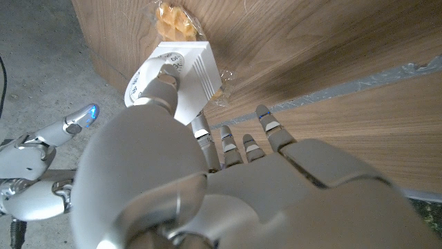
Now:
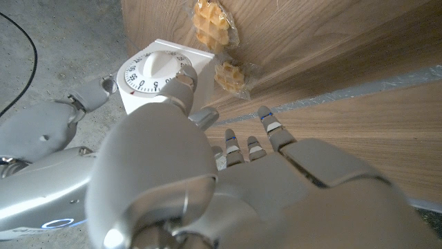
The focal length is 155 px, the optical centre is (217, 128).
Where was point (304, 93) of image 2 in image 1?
[282, 97]
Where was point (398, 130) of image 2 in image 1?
[375, 127]
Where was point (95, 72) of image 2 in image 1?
[56, 88]
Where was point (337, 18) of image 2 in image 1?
[308, 19]
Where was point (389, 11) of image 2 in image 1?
[360, 10]
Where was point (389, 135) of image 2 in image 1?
[367, 132]
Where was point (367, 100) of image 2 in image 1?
[344, 100]
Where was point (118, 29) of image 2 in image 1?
[80, 39]
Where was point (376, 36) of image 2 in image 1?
[348, 36]
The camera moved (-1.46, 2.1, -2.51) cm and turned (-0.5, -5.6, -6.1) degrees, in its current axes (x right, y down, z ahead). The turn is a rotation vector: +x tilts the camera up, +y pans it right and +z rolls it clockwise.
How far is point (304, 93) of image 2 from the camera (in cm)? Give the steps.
Same point in image 1: (282, 97)
Lens distortion: small
Corrected for the turn = (282, 97) rotated by (0.5, 5.6, 6.1) degrees = (304, 102)
Shift in y = 102 − 93 = 9 px, too small to triangulate
Depth by eye ≈ 30.0 cm
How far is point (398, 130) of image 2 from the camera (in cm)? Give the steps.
Same point in image 1: (375, 127)
Lens distortion: small
Corrected for the turn = (375, 127) rotated by (0.5, 5.6, 6.1) degrees = (408, 145)
Shift in y = 145 − 130 = 15 px
Pixels from centre = 145 − 128 = 17 px
Depth = (focal length × move down − pixels from centre × move ahead) / shift = (155 × 2.1 − 17 × (-2.51)) / 15 = (325.5 − (-42.67)) / 15 = 368.17 / 15 = 24.5 cm
